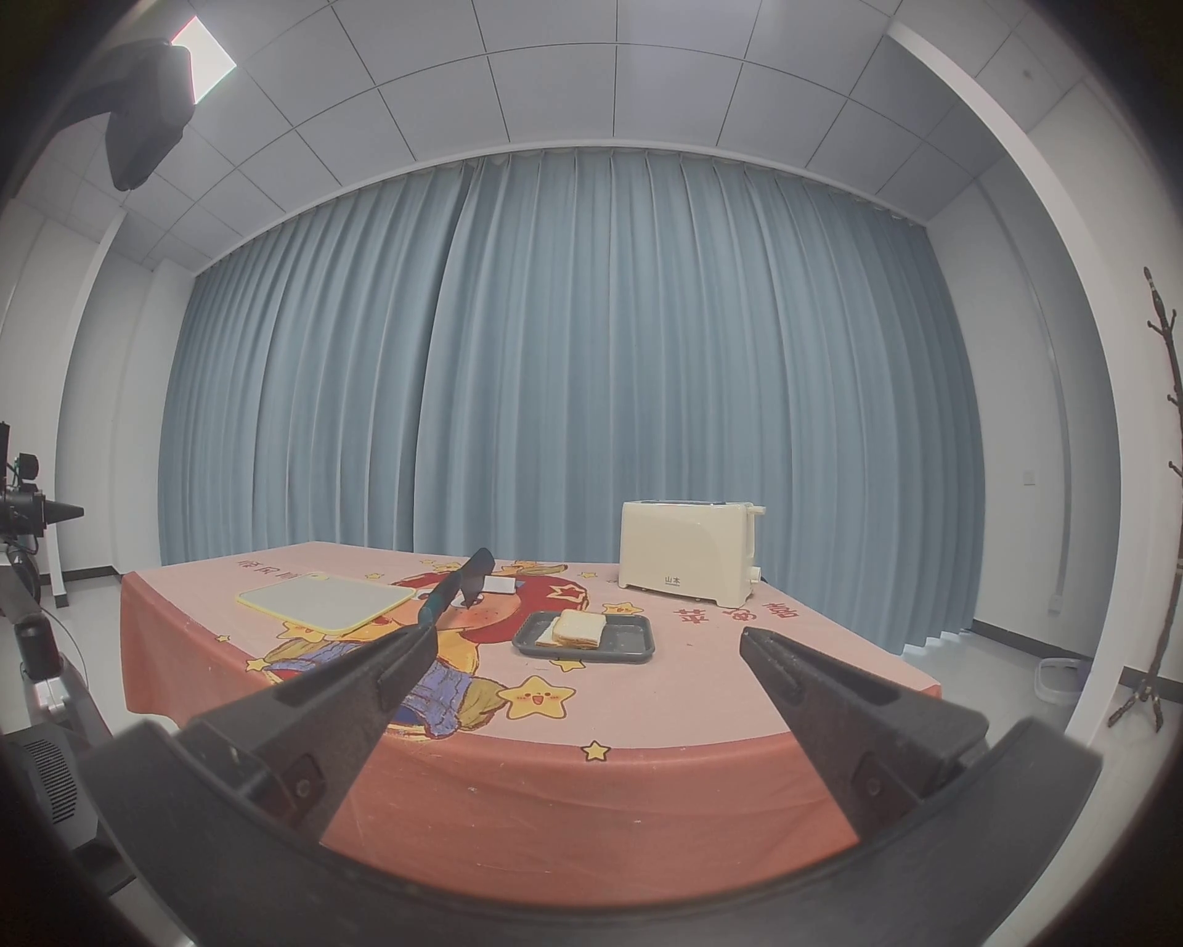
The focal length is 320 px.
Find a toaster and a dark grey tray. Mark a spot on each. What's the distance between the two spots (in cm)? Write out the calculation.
Toaster: at (696, 550), depth: about 48.8 cm
Dark grey tray: at (626, 642), depth: about 35.2 cm
Offset in the image plane: about 14.8 cm
Depth offset = 48.8 - 35.2 = 13.6 cm
Straight-line distance = sqrt(offset in the image plane^2 + depth offset^2) = sqrt(14.8^2 + 13.6^2) = 20.1 cm
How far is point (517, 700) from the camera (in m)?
0.24
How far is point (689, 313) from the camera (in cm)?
125.4
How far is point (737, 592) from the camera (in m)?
0.45
